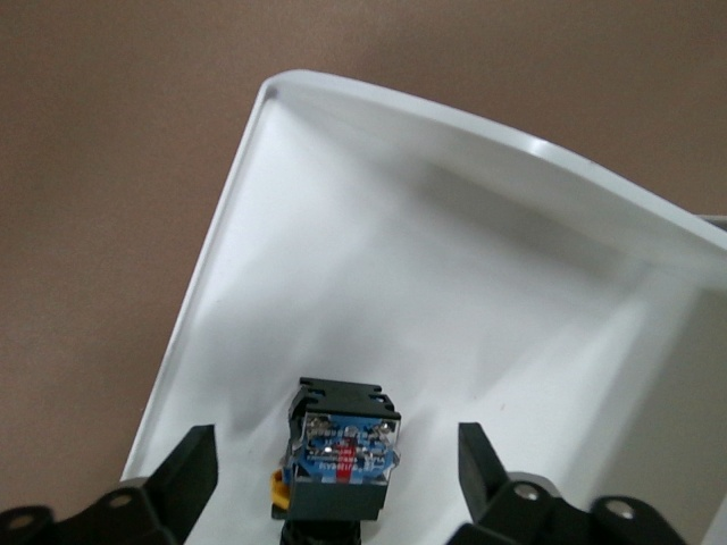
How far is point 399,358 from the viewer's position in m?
0.176

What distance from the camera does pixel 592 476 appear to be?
177 mm

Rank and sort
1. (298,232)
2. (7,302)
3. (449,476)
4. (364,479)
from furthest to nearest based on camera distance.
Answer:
(7,302), (449,476), (298,232), (364,479)

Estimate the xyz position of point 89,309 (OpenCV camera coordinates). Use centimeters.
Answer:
(-14.0, 1.8, 22.0)

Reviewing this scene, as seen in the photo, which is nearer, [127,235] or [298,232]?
[298,232]

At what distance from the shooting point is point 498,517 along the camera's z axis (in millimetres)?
95

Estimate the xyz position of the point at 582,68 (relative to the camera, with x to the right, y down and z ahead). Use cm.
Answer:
(12.5, -11.9, 25.2)

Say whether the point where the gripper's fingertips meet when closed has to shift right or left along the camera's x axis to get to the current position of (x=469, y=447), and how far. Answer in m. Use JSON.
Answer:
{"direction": "right", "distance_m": 0.042}

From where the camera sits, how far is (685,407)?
0.539 ft

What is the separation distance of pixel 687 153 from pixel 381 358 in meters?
0.251

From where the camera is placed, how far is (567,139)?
0.259m

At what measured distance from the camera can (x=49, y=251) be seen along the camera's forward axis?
211 mm

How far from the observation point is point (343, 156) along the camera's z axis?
156 mm

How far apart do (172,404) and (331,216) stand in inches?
3.78

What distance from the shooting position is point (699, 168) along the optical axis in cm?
28.2

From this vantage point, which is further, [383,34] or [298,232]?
[383,34]

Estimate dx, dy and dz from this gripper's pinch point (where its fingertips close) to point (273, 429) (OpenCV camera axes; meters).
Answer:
(-0.026, 0.002, 0.010)

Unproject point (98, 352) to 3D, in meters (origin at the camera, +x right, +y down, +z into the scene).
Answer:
(-0.138, 0.040, 0.225)

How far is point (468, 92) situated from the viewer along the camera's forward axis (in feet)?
0.788

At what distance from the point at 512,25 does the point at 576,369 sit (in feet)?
0.607

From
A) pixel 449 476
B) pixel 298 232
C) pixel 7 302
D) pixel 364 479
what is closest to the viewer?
pixel 364 479

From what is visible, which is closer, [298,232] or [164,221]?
[298,232]

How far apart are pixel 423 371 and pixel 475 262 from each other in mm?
49

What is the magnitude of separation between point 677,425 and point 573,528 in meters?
0.096

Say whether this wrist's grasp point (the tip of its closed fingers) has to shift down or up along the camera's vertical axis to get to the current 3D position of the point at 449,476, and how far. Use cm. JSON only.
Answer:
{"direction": "down", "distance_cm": 2.9}

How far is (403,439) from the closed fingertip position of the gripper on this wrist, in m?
0.036

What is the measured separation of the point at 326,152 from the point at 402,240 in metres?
0.042
